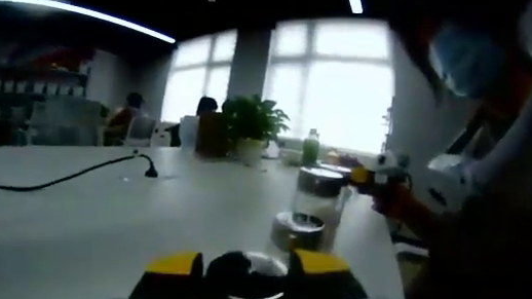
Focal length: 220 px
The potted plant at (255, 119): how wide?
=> Roughly 12.7 inches.
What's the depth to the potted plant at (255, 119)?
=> About 43.1 inches from the camera.
